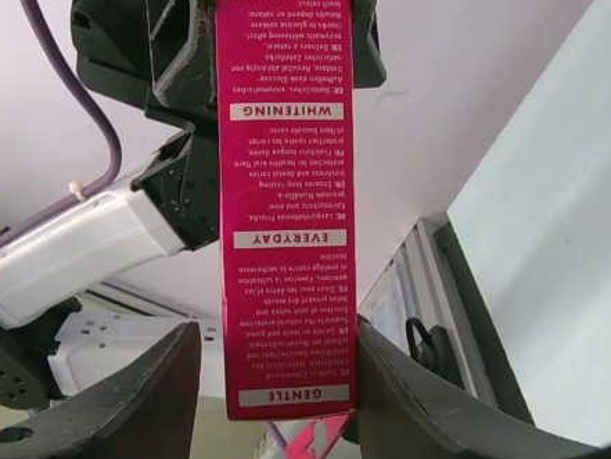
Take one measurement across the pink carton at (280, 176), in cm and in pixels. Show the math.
Actual size ≈ 3.0 cm
Endpoints: (222, 178), (352, 175)
Size in the image = √((352 − 222)² + (178 − 175)²) = 130 px
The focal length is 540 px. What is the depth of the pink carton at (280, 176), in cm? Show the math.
Distance from the camera = focal length × actual size ÷ size in the image = 540 × 3.0 ÷ 130 = 12.5 cm
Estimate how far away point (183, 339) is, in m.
0.13
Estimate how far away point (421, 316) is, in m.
0.59
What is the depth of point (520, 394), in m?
0.40
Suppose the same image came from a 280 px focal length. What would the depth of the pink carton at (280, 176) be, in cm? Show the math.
Distance from the camera = focal length × actual size ÷ size in the image = 280 × 3.0 ÷ 130 = 6.5 cm
